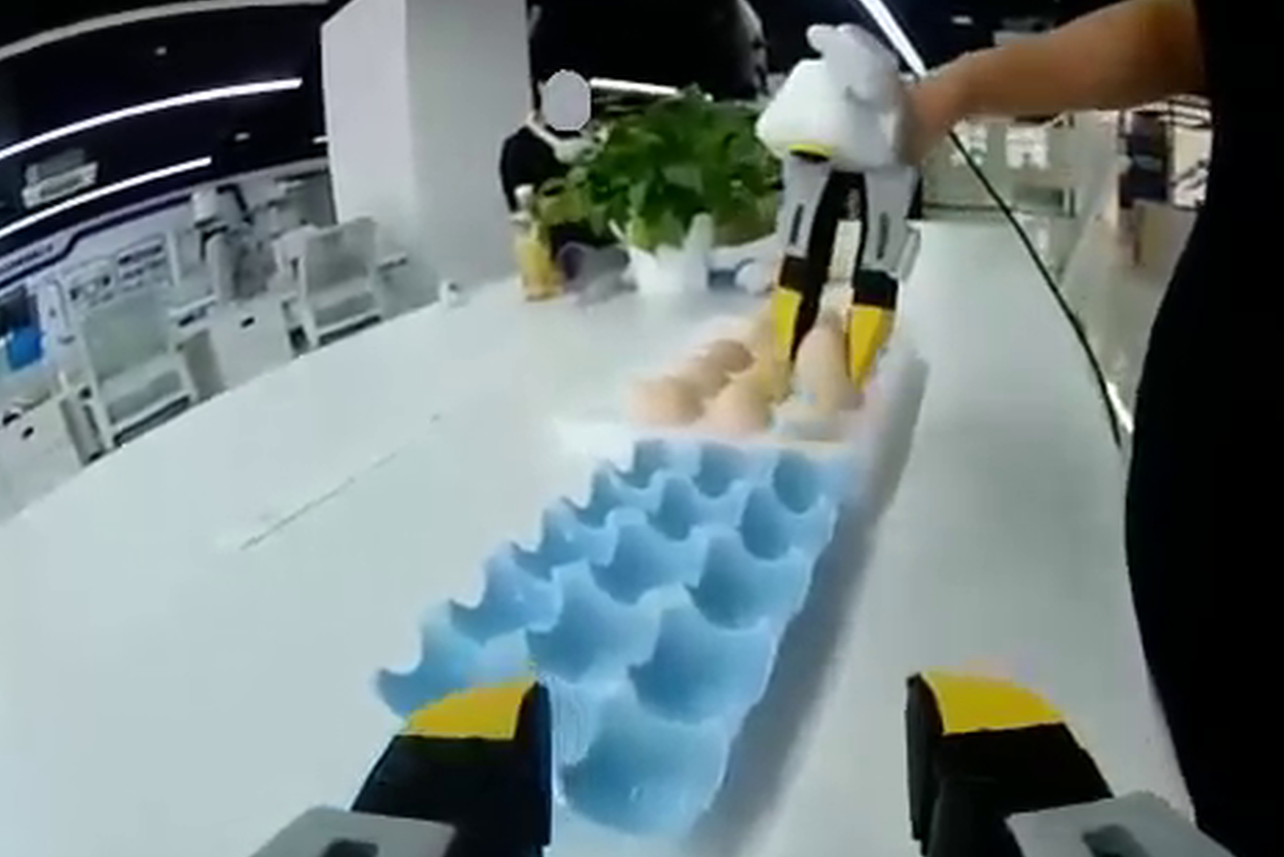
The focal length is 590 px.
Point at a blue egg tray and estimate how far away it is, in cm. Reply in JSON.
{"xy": [653, 600], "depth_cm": 23.1}
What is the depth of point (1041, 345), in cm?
60.2
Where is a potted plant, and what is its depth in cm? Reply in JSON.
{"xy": [678, 178], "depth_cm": 80.8}
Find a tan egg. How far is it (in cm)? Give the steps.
Position in the image: (664, 400)
Opposite edges: (628, 402), (700, 402)
Apparent size = 700 - 628 = 72 px
Physical size ≈ 5.3 cm
Distance from the camera = focal length * physical size / apparent size = 590 * 5.3 / 72 = 43.4 cm
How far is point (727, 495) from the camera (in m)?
0.313
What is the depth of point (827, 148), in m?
0.284
